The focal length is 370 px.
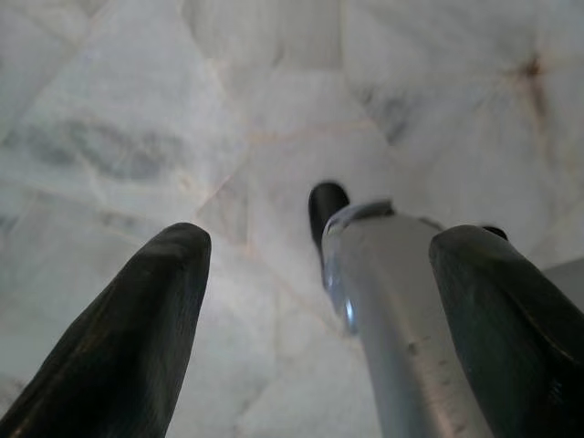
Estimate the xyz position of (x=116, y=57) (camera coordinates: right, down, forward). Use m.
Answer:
(-0.286, -0.256, 0.601)

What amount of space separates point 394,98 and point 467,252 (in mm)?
571

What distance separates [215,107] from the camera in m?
0.607

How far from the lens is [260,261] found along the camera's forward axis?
62.5 centimetres

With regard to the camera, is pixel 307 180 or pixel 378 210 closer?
pixel 378 210

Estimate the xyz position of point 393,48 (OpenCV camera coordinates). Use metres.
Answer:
(0.162, -0.269, 0.599)

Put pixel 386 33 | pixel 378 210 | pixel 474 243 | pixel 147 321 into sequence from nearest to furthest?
pixel 147 321, pixel 474 243, pixel 378 210, pixel 386 33

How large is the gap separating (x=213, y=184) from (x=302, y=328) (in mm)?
284

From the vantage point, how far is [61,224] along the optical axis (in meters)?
0.631

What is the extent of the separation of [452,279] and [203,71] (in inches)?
23.56

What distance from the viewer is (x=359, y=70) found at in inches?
23.68

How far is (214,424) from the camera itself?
0.646 m

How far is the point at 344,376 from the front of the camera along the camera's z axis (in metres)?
0.638

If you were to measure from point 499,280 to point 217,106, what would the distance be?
23.30 inches

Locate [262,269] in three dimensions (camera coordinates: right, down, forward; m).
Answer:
(-0.052, 0.091, 0.625)

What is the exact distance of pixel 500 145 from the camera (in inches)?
23.96

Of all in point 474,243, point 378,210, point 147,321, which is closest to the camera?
point 147,321

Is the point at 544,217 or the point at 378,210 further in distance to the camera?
the point at 544,217

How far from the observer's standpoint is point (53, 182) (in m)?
0.624

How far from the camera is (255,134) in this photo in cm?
61.1

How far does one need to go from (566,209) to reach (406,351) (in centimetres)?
64.6

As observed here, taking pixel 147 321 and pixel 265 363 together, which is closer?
pixel 147 321

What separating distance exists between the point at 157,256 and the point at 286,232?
1.790 ft
